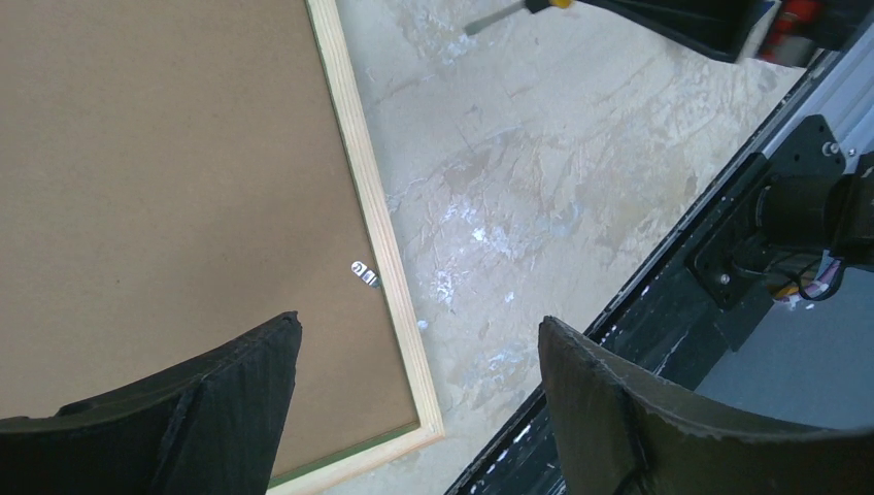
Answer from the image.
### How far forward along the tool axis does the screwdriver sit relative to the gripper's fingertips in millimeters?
Close to 237 millimetres.

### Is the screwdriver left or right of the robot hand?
Easy: right.

